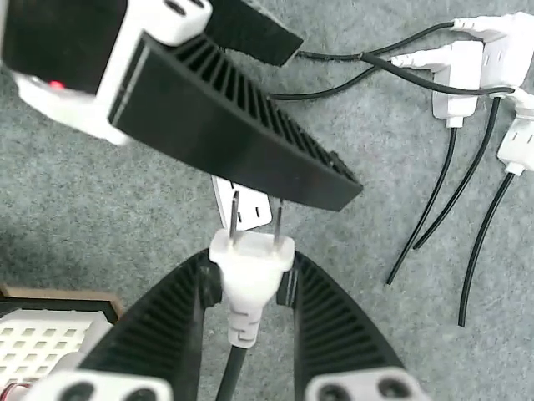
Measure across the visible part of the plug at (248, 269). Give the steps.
Real span ≈ 2.4 cm
Edges: (209, 251), (279, 284)
Apparent span = sqrt((279 - 209)^2 + (284 - 251)^2) = 77 px
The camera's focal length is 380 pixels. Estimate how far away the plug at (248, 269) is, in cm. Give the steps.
Depth = focal length * real span / apparent span = 380 * 2.4 / 77 = 11.8 cm
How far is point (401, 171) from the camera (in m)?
0.28
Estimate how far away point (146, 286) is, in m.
0.24
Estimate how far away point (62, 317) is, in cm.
22.6
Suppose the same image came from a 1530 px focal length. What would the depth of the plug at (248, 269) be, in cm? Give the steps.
Depth = focal length * real span / apparent span = 1530 * 2.4 / 77 = 47.7 cm
